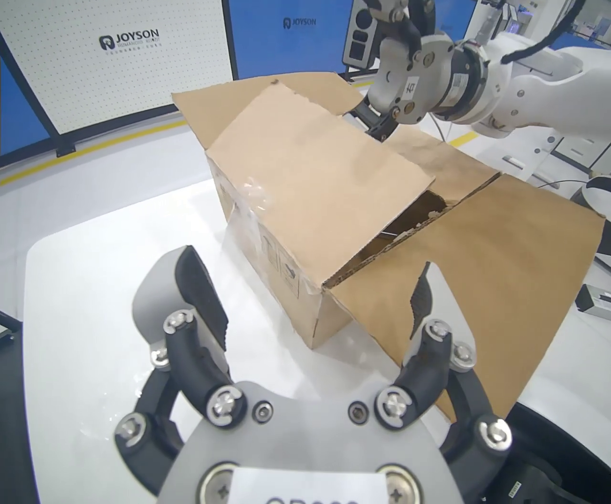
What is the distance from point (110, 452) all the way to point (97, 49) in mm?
2322

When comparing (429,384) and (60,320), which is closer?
(429,384)

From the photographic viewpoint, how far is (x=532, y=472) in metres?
0.45

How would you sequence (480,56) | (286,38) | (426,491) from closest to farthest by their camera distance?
(426,491) < (480,56) < (286,38)

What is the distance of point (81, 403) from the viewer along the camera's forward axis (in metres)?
0.24

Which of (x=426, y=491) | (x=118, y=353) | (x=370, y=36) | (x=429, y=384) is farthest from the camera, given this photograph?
(x=118, y=353)

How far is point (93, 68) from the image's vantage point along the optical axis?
56.43 inches

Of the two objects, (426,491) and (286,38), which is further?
(286,38)

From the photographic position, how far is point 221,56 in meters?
1.86

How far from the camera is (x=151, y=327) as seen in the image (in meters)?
0.08

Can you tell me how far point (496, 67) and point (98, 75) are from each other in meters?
2.38

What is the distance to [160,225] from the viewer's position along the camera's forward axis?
40.4cm

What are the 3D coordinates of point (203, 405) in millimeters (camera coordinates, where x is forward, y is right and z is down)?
(62, -30, 43)

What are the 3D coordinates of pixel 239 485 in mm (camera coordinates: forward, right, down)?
(44, -15, 49)

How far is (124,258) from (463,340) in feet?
1.49

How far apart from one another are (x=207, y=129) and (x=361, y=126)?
20.0cm

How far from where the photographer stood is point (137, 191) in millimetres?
1374

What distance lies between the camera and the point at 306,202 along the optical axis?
205 millimetres

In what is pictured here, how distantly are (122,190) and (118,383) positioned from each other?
1560 millimetres

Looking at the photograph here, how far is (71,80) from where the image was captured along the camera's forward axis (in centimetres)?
139.7

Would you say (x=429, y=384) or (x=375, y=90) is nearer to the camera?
(x=429, y=384)

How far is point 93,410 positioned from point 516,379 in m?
0.40

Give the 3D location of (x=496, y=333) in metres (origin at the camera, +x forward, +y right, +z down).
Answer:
(0.146, 0.124, 0.054)
